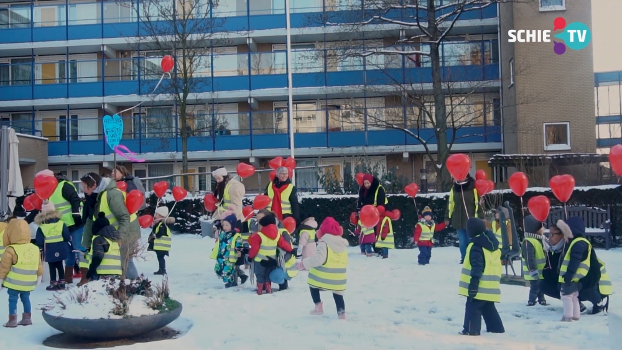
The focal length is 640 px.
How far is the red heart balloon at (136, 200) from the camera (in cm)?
933.6
